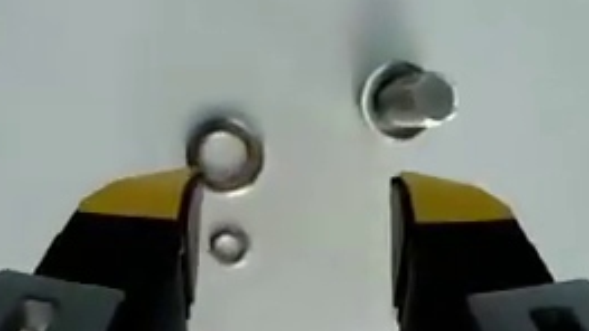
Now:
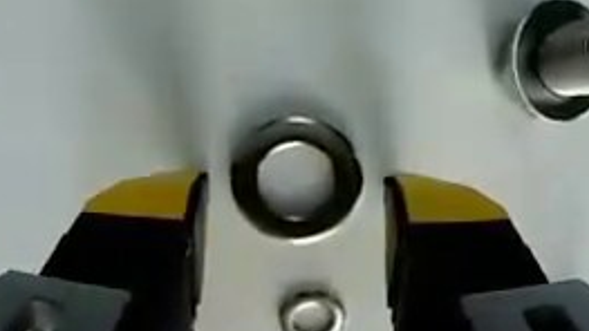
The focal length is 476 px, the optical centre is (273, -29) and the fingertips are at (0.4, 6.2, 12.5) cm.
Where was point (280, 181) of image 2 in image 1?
[214, 157]
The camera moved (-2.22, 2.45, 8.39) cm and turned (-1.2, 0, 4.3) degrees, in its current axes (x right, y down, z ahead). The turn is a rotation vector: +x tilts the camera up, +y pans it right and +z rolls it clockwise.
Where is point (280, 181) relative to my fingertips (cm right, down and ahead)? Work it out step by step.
In image 1: (214, 157)
Lens distortion: too large to triangulate
Depth by eye ≈ 12.1 cm
Right of the camera ≈ 0.2 cm
Down from the camera ≈ 5.7 cm
Offset = (right, down, depth) - fingertips = (0.2, 5.7, 12.1) - (0.4, 6.2, 12.5) = (-0.2, -0.5, -0.4) cm
Would closing now pinch that exact spot? yes
